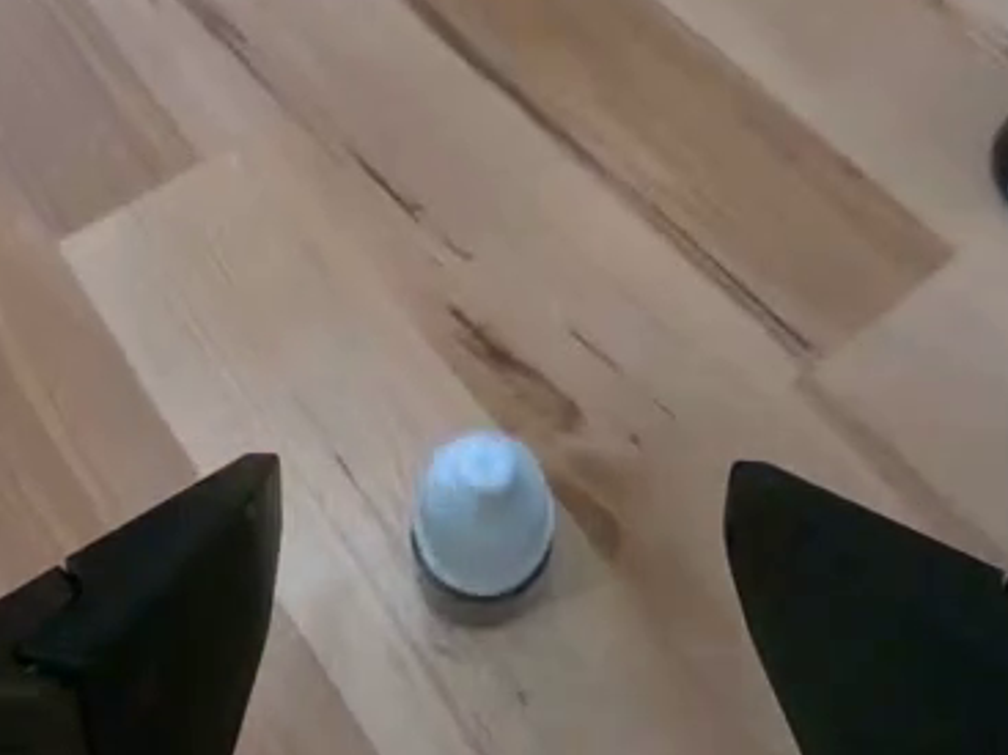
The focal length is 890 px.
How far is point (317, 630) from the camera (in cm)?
13.3
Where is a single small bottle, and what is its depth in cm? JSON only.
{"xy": [482, 517], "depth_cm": 9.8}
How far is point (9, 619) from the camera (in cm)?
6.4
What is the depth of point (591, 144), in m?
0.173
